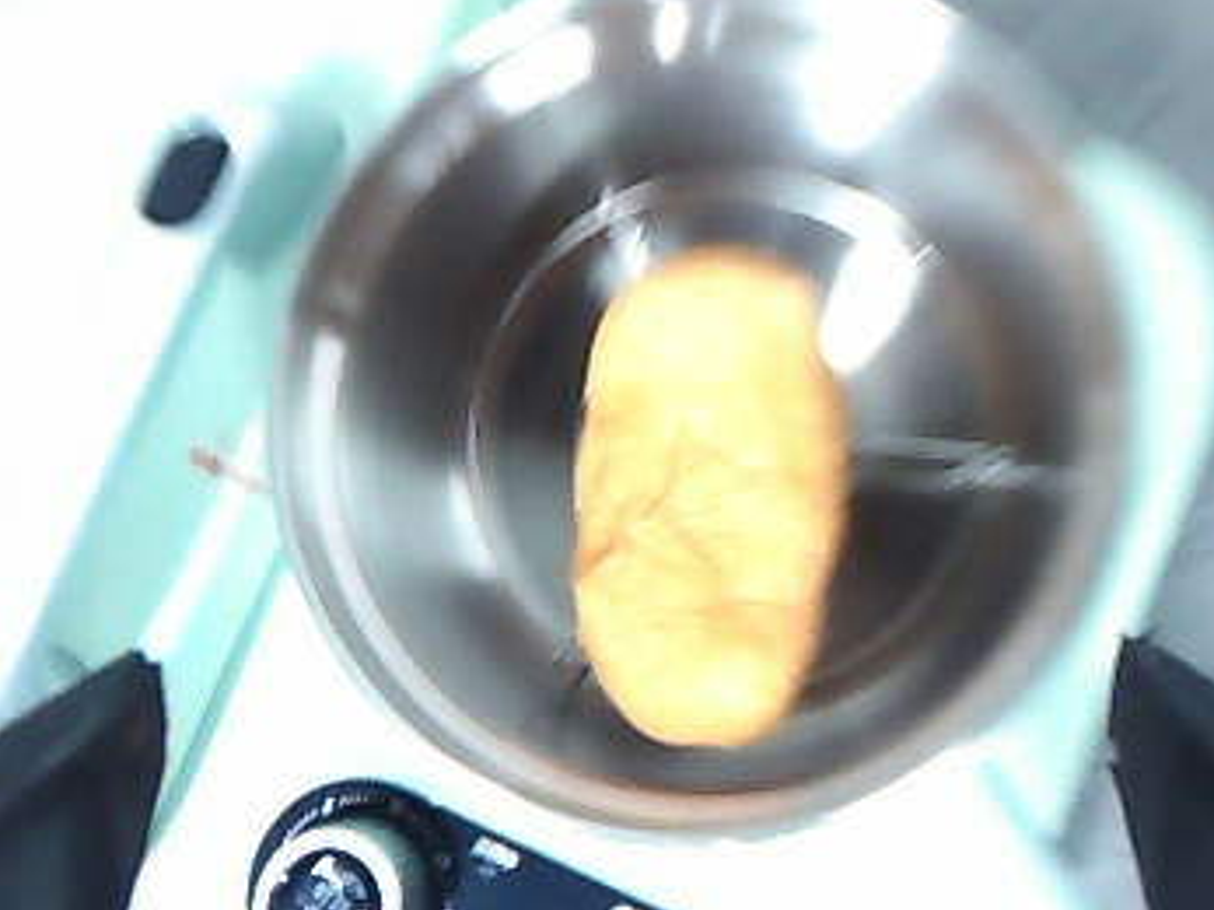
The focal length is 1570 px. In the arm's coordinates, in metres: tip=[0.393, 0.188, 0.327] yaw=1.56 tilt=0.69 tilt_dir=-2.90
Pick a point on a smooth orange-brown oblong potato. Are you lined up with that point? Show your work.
Smooth orange-brown oblong potato: at (715, 495)
Going straight down, the gripper lands at: (818, 750)
Error right in the image ~ -0.016 m
Error up in the image ~ 0.043 m
Image right, in the arm's axes = (cos(yaw), sin(yaw)) = (cos(1.56), sin(1.56)) = (0.011, 1.000)
Image up, in the arm's axes = (-sin(yaw), cos(yaw)) = (-1.000, 0.011)
Move = error right * image right + error up * image up = -0.016 * (0.011, 1.000) + 0.043 * (-1.000, 0.011) = (-0.043, -0.016) m
Target = tip + move = (0.393, 0.188) + (-0.043, -0.016) = (0.350, 0.172) m
Distance to move = sqrt((-0.043)**2 + (-0.016)**2) = 0.046 m
Lined up (within 0.02 m)? 0.046 >= 0.02, so no
